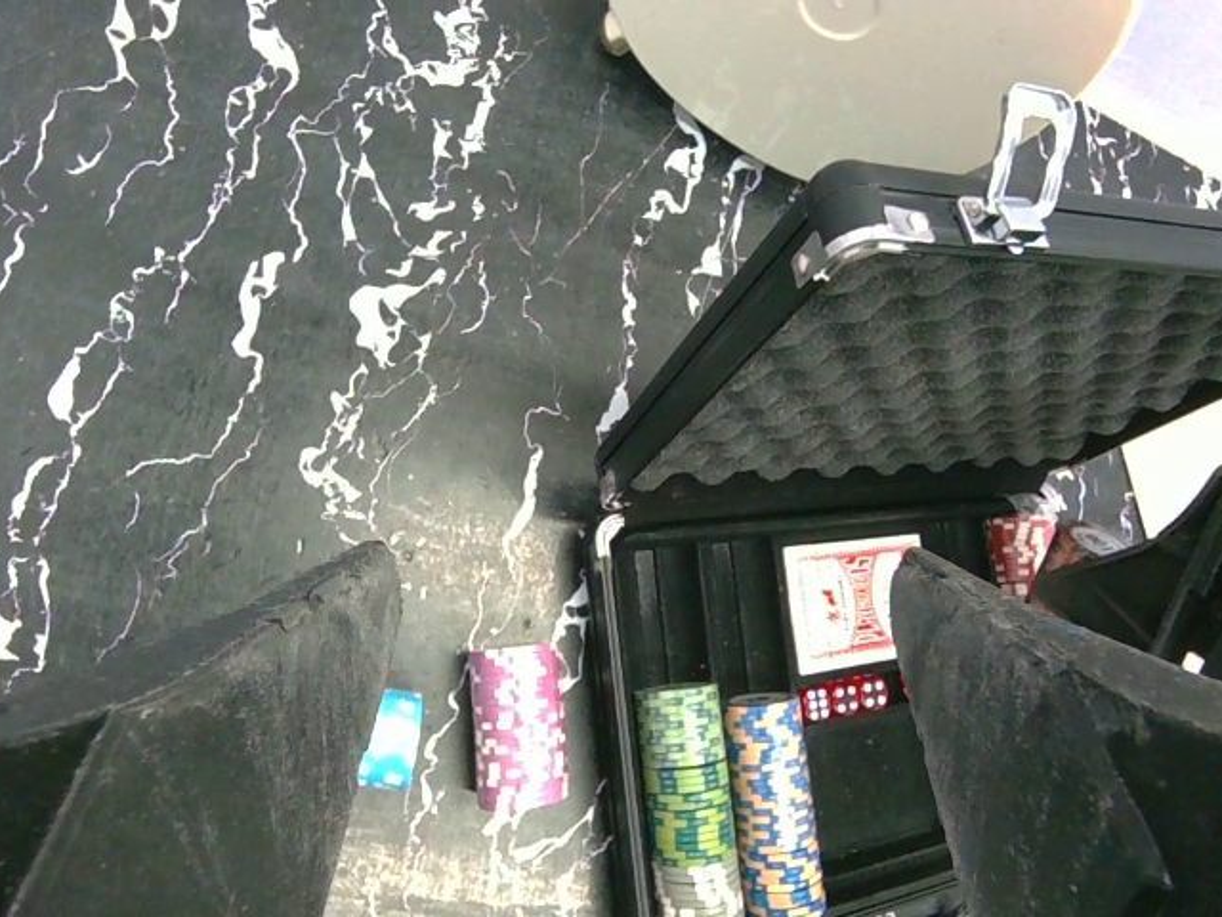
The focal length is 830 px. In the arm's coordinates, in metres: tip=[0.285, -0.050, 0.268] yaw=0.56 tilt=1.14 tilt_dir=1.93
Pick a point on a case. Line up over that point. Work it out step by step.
Case: pixel (959, 333)
Spot straight below the gripper: (422, 616)
Error right in the picture ≈ 0.155 m
Error up in the picture ≈ 0.097 m
Picture right, in the arm's axes = (cos(yaw), sin(yaw)) = (cos(0.56), sin(0.56)) = (0.847, 0.531)
Picture up, in the arm's axes = (-sin(yaw), cos(yaw)) = (-0.531, 0.847)
Move = error right × picture right + error up × picture up = 0.155 × (0.847, 0.531) + 0.097 × (-0.531, 0.847) = (0.080, 0.164) m
Goal = tip + move = (0.285, -0.050) + (0.080, 0.164) = (0.365, 0.114) m
Distance to move = √(0.080² + 0.164²) = 0.182 m
Lined up already (within 0.02 m)? 0.182 ≥ 0.02, so no
